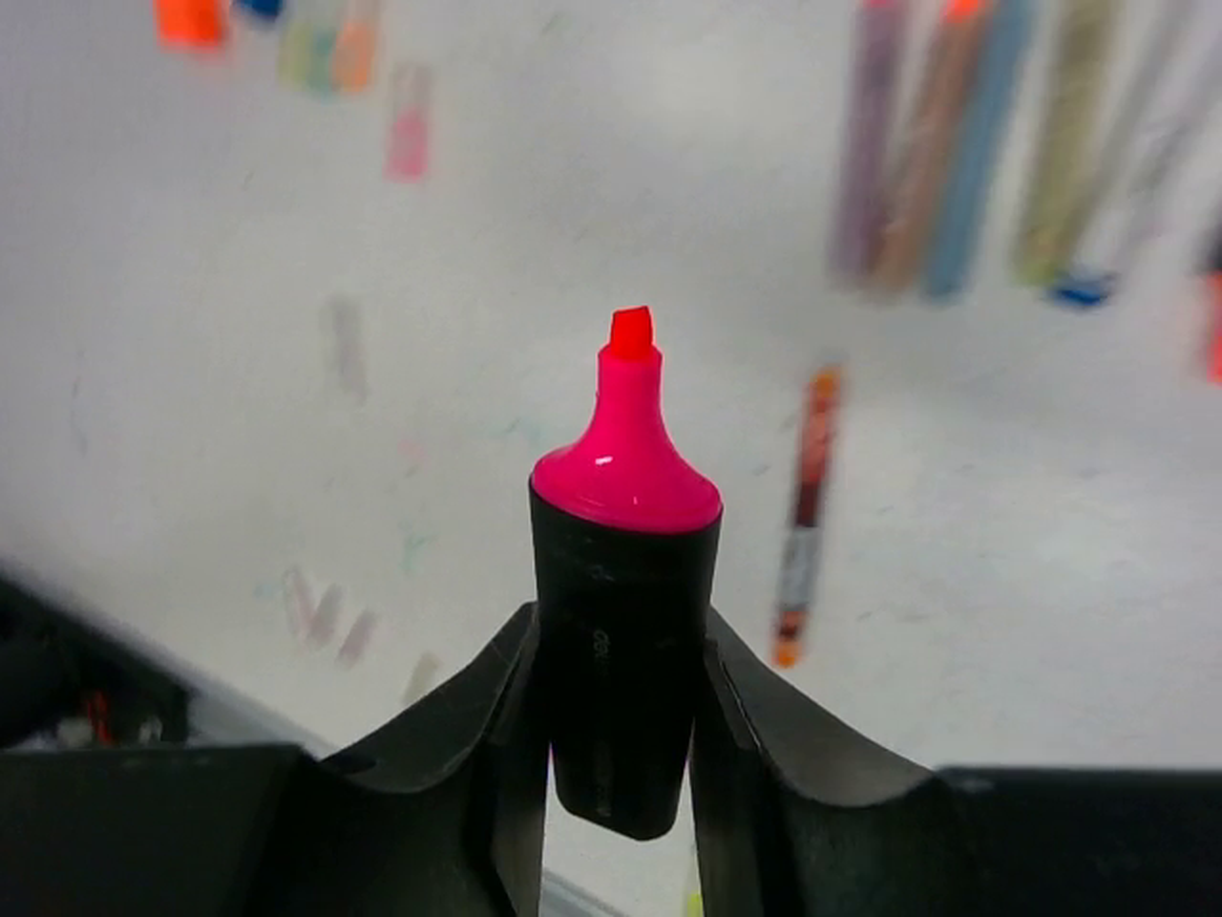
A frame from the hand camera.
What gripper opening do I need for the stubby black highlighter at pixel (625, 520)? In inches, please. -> approximately 1.0 inches
